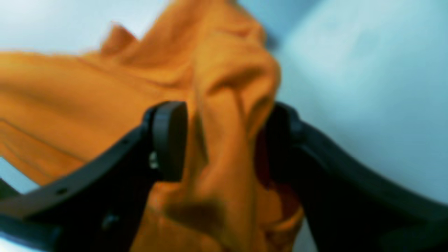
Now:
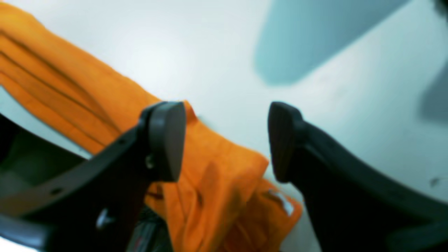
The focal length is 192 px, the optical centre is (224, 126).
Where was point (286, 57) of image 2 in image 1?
[258, 13]
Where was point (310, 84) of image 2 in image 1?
[305, 49]
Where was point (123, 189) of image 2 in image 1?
on the gripper
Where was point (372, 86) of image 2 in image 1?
[429, 26]
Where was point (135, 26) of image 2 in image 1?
[51, 25]
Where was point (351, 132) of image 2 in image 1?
[395, 120]
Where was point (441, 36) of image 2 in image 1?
out of view
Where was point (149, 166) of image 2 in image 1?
on the gripper
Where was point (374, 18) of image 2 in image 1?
out of view
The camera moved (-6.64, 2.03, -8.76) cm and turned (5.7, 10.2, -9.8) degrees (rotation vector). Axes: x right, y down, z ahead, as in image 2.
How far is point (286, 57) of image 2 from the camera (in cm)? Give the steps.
Same point in image 1: (258, 13)
Lens distortion: small
Corrected for the turn = (258, 13) rotated by (-5.7, -10.2, 9.8) degrees = (239, 43)
Disparity in x = 239 - 286 = -47 px
Pixels from centre = 239 - 224 = 15 px
Depth = (focal length * move right - pixels from centre * move ahead) / disparity = (192 * (-6.64) - 15 * (-8.76)) / (-47) = (-1274.88 - (-131.4)) / (-47) = -1143.48 / (-47) = 24.3 cm
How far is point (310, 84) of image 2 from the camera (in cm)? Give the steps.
Same point in image 1: (305, 49)
Lens distortion: small
Corrected for the turn = (305, 49) rotated by (-5.7, -10.2, 9.8) degrees = (275, 85)
Disparity in x = 275 - 310 = -35 px
Pixels from centre = 275 - 224 = 51 px
Depth = (focal length * move right - pixels from centre * move ahead) / disparity = (192 * (-6.64) - 51 * (-8.76)) / (-35) = (-1274.88 - (-446.76)) / (-35) = -828.12 / (-35) = 23.7 cm
